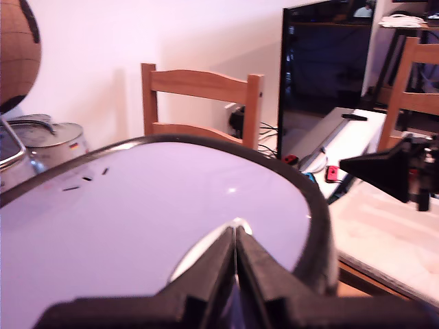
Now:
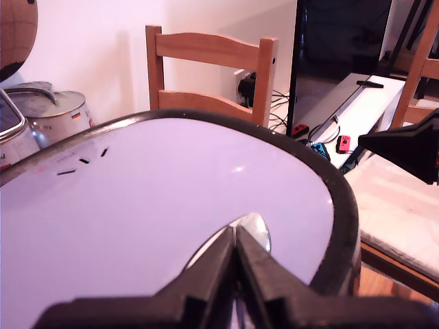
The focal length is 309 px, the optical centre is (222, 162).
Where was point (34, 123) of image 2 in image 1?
[33, 152]
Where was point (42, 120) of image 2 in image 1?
[41, 150]
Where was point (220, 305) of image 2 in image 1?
on the gripper
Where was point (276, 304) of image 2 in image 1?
on the gripper
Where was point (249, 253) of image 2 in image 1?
on the gripper
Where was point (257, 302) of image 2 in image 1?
on the gripper
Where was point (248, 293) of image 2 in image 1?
on the gripper
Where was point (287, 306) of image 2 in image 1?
on the gripper
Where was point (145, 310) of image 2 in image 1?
on the gripper
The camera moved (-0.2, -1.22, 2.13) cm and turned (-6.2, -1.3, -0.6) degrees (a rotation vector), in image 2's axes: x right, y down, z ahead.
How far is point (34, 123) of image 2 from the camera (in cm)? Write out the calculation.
In image 1: (33, 152)
Lens distortion: small
Without the rotation = (33, 152) rotated by (6.2, 1.3, 0.6) degrees = (41, 117)
Disparity in x = 41 - 34 = 7 px, too small to triangulate
Depth by eye ≈ 44.1 cm
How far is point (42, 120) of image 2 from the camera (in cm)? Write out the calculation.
In image 1: (41, 150)
Lens distortion: small
Without the rotation = (41, 150) rotated by (6.2, 1.3, 0.6) degrees = (49, 115)
Disparity in x = 49 - 42 = 7 px, too small to triangulate
Depth by eye ≈ 44.4 cm
